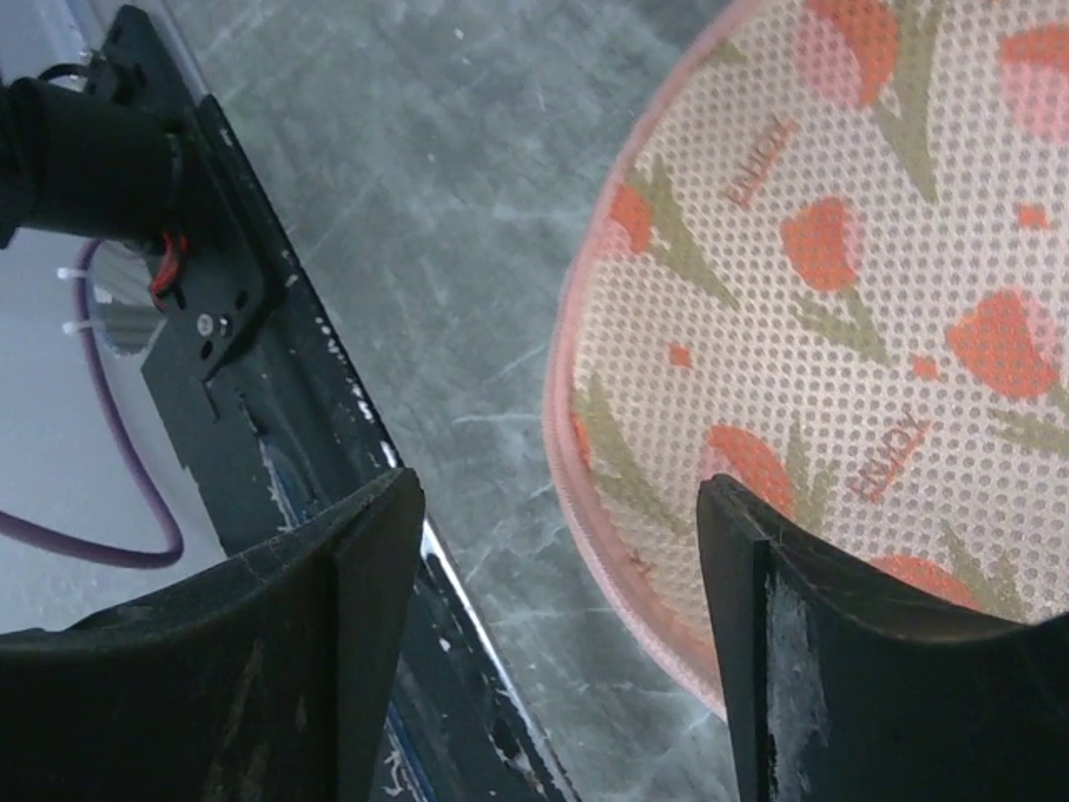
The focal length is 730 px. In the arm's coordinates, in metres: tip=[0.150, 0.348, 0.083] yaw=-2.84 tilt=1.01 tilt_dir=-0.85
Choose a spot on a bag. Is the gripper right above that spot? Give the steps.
Bag: at (952, 284)
Where the gripper would land: (644, 475)
Offset right in the picture ≈ 0.068 m
Offset up in the picture ≈ 0.043 m
Picture right, in the arm's axes = (cos(yaw), sin(yaw)) = (cos(-2.84), sin(-2.84)) = (-0.955, -0.297)
Picture up, in the arm's axes = (-sin(yaw), cos(yaw)) = (0.297, -0.955)
Move = offset right × picture right + offset up × picture up = 0.068 × (-0.955, -0.297) + 0.043 × (0.297, -0.955) = (-0.052, -0.061) m
Target = tip + move = (0.150, 0.348) + (-0.052, -0.061) = (0.098, 0.287) m
Length of the move = √((-0.052)² + (-0.061)²) = 0.080 m
Lined up (within 0.02 m)? 0.080 ≥ 0.02, so no
